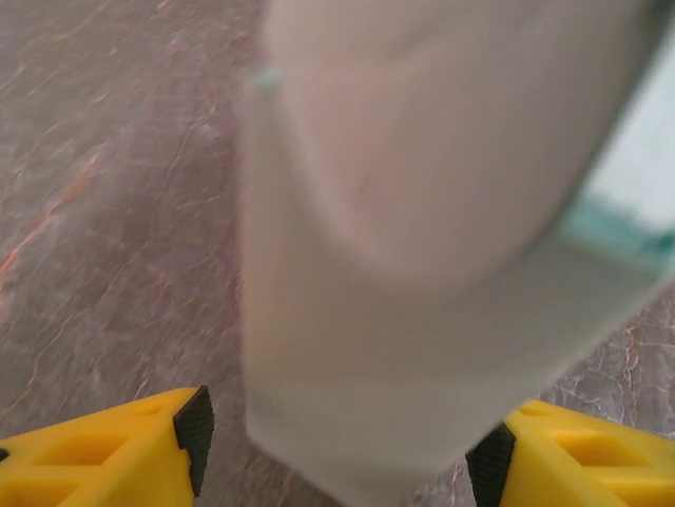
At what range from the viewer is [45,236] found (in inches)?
7.66

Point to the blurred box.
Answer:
(401, 318)

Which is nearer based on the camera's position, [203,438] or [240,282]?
[203,438]

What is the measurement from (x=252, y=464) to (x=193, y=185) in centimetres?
13.2

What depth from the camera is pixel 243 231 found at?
0.194 metres

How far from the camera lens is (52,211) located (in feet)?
0.660

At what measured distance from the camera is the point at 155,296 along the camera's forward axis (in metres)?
0.178

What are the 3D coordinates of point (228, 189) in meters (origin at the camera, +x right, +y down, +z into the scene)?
(-0.052, -0.032, 0.206)

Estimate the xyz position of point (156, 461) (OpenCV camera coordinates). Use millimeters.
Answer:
(-29, 34, 68)

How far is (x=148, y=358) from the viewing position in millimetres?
165

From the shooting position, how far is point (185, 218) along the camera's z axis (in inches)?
7.78

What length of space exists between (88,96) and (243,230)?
0.455ft

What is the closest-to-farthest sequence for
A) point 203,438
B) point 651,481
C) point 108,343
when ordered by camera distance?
point 651,481
point 203,438
point 108,343

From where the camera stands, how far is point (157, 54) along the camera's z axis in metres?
0.259

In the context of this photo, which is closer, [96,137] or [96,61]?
[96,137]

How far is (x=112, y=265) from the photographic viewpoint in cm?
18.6

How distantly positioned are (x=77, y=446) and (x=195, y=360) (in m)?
0.095

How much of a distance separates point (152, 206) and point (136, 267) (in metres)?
0.033
